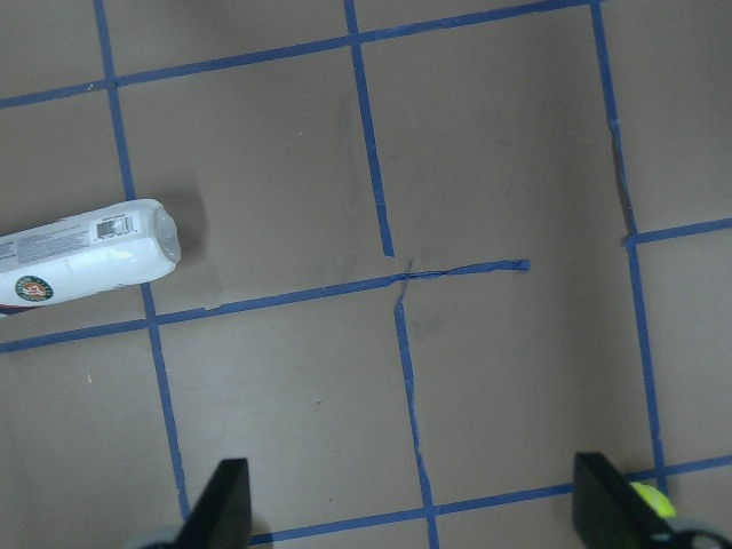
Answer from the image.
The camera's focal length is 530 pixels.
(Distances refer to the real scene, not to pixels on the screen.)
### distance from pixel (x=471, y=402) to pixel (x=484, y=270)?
Approx. 5.2 inches

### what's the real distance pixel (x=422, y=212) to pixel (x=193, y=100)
Approx. 9.8 inches

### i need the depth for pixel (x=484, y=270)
Approx. 20.7 inches

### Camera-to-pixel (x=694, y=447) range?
Approx. 20.9 inches

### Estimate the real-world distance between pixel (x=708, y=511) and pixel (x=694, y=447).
Approx. 2.7 inches

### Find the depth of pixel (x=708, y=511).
Approx. 21.0 inches

